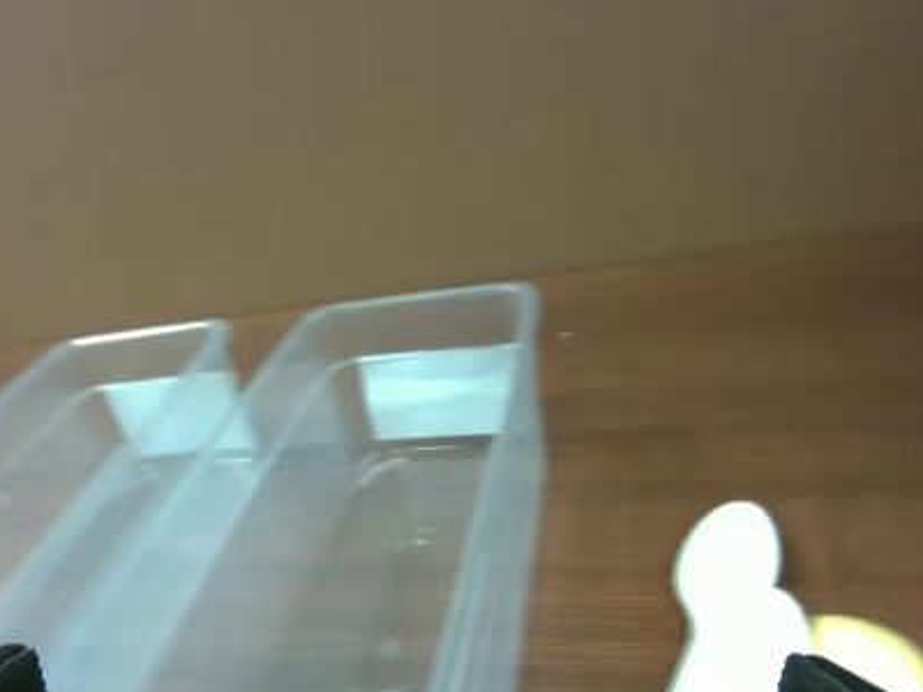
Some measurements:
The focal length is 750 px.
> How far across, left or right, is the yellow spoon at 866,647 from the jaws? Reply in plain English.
Close to 0.166 m to the right.
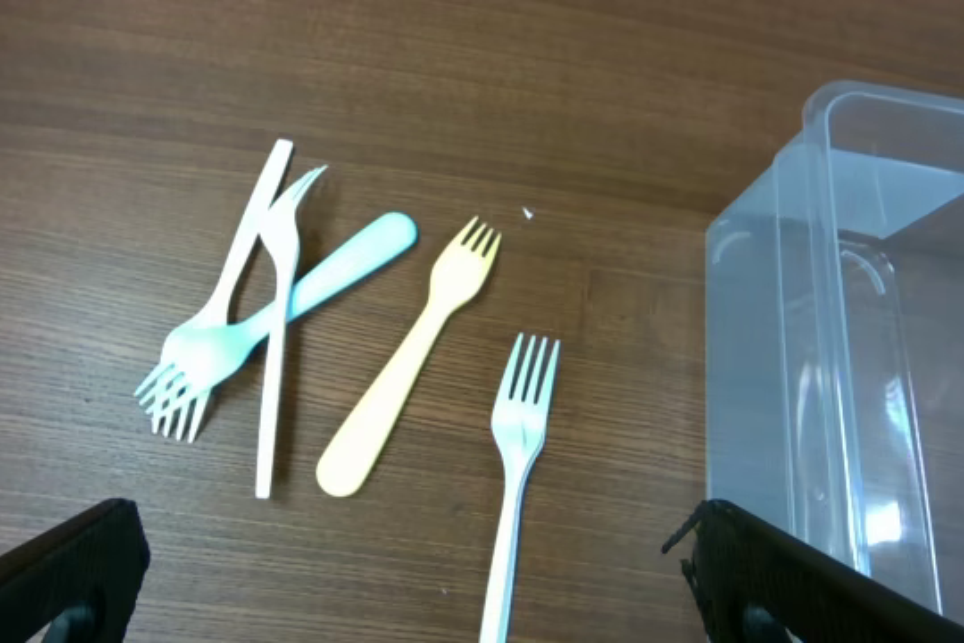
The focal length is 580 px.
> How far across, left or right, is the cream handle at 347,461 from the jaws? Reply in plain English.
Close to 0.034 m to the left.
